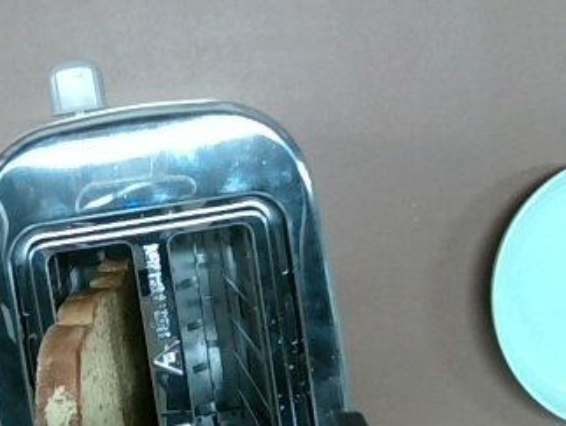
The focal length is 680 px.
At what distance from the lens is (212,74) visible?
1.528 ft

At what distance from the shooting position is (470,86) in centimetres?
50.7

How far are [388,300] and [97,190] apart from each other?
0.285 meters

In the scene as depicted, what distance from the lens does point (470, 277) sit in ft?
1.702

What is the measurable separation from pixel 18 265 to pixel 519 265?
0.372 metres

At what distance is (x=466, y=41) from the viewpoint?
0.504 meters

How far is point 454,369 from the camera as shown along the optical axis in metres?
0.522

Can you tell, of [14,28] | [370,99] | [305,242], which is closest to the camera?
[305,242]

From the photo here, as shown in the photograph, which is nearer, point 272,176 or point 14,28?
point 272,176

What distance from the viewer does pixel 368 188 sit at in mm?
497

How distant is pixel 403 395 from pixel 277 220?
10.55 inches

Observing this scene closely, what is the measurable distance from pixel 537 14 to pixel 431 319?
0.766 feet

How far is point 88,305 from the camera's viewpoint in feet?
0.915

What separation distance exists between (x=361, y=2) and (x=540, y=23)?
0.134m

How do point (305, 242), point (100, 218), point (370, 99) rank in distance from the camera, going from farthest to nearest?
1. point (370, 99)
2. point (305, 242)
3. point (100, 218)

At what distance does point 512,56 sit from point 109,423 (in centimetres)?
38.9

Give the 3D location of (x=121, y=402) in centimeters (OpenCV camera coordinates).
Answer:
(-7.2, 8.5, 30.2)

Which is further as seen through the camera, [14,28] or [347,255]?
[347,255]

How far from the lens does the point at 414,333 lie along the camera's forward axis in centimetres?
51.3

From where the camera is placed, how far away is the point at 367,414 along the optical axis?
51.0 centimetres

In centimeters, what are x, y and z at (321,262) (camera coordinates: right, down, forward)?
(1.6, 2.1, 30.3)

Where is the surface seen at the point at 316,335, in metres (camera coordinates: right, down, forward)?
(0.013, 0.053, 0.304)
